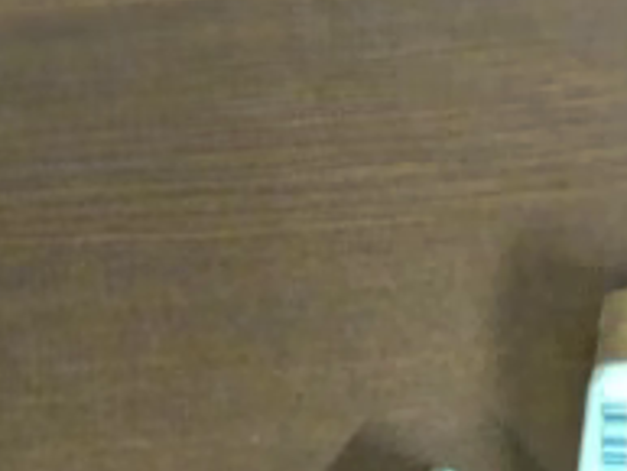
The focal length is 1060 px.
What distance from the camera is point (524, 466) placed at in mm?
389

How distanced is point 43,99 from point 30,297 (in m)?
0.083

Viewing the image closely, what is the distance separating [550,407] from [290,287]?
104 millimetres

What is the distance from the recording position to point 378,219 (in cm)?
41.4

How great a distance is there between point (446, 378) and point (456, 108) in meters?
0.108

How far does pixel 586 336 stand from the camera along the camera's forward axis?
1.327 feet

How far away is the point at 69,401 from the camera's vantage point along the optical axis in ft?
1.271

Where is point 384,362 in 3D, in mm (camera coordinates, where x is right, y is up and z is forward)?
(25, -47, 398)

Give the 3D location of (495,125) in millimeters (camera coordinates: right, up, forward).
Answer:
(70, 44, 427)

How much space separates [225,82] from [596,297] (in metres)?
0.165

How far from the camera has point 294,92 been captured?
1.401 feet

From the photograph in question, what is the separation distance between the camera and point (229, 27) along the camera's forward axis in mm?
434

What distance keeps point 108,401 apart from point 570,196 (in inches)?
7.59

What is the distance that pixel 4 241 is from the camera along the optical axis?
404 millimetres

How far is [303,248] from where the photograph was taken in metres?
0.409

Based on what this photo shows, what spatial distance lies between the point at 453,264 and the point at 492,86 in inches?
3.00

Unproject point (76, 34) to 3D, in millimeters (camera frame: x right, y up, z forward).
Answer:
(-99, 84, 431)

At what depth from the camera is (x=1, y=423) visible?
384 mm
